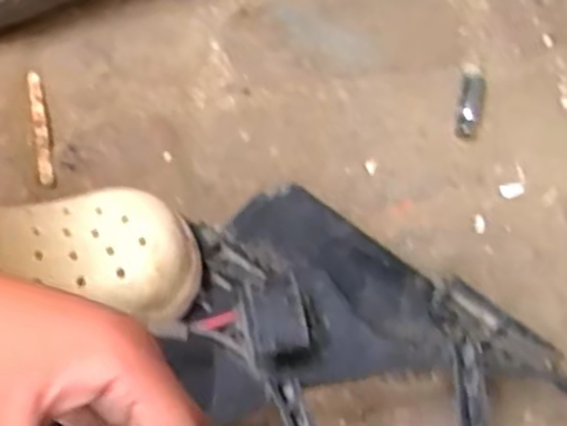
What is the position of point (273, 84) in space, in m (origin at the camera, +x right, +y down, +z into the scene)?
(-0.008, -0.105, 0.660)

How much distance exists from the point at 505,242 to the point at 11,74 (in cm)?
42.1

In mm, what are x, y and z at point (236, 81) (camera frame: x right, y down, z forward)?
(-38, -108, 663)

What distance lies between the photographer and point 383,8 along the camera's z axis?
0.698 metres

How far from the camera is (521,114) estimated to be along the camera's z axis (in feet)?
2.124

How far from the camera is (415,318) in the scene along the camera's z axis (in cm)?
50.5

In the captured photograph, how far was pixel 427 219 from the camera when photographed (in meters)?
0.604

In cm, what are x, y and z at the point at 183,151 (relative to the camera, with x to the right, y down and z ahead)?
(-7.8, -4.8, 62.8)

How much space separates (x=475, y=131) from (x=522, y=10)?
0.424 ft

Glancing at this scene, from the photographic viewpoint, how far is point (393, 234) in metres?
0.596

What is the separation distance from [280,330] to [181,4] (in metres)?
0.373

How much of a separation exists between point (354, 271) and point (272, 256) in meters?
0.057

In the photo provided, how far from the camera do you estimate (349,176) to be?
2.041 ft

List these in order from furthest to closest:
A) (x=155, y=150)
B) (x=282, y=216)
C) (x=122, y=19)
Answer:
(x=122, y=19), (x=155, y=150), (x=282, y=216)

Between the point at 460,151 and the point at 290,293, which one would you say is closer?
the point at 290,293

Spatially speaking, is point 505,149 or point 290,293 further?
point 505,149

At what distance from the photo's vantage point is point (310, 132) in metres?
0.640

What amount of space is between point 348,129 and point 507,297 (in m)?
0.175

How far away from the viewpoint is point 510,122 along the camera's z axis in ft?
2.104

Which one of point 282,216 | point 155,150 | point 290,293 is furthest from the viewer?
point 155,150

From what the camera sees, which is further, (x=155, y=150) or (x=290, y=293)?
(x=155, y=150)

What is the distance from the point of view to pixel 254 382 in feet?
1.539

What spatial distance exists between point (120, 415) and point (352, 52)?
0.472 metres
